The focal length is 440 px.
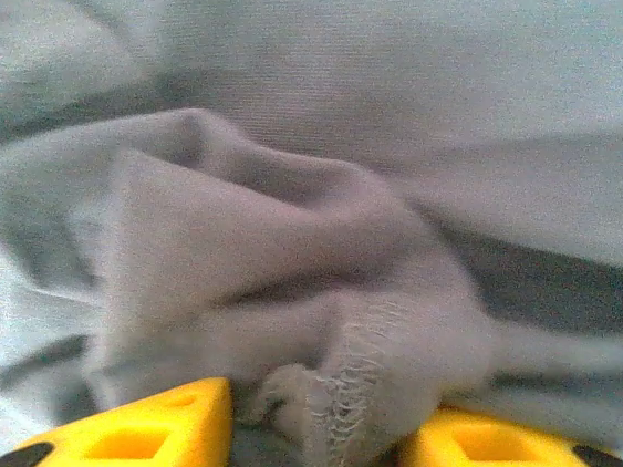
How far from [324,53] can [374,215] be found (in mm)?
41

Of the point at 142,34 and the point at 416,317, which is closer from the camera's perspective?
the point at 416,317

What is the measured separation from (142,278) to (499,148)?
0.247 feet

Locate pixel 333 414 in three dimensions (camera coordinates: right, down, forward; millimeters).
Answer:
(3, 28, 67)

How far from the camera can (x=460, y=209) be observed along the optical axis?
91mm

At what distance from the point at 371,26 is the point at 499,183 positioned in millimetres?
43

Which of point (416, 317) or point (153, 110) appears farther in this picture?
point (153, 110)

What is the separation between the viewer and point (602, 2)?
80mm

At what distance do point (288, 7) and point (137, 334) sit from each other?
0.252 feet

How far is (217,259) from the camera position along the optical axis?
0.079 meters

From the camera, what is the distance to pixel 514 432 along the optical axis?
0.070 m

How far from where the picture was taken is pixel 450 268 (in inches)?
3.31

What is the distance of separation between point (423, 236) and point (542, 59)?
41 mm

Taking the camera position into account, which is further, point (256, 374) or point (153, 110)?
point (153, 110)

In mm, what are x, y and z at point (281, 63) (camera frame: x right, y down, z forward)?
(-7, -39, 100)

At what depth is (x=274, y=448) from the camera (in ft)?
0.263

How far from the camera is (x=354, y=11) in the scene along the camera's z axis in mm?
94

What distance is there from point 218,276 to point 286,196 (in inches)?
0.93

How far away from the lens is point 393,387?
67 mm

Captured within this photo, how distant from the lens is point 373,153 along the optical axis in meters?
0.098

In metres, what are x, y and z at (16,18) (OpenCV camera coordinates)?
(-0.072, -0.052, 0.105)
